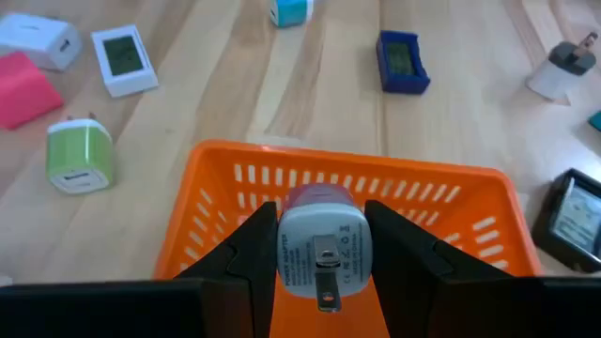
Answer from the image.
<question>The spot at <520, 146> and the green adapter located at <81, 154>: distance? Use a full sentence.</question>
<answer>The Euclidean distance from the spot at <520, 146> to the green adapter located at <81, 154> measures 302 millimeters.</answer>
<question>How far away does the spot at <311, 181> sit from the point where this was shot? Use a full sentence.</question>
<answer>The spot at <311, 181> sits 160 millimeters from the camera.</answer>
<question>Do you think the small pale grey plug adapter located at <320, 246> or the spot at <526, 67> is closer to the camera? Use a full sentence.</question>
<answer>Between the small pale grey plug adapter located at <320, 246> and the spot at <526, 67>, the one that comes first in depth is the small pale grey plug adapter located at <320, 246>.</answer>
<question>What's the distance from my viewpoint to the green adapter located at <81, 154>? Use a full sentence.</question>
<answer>The green adapter located at <81, 154> is at a depth of 172 millimeters.</answer>
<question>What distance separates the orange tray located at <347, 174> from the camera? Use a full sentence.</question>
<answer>Measured from the camera, the orange tray located at <347, 174> is 154 millimeters away.</answer>
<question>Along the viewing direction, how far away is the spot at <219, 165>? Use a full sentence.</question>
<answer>Looking through the camera, the spot at <219, 165> is about 153 millimeters away.</answer>
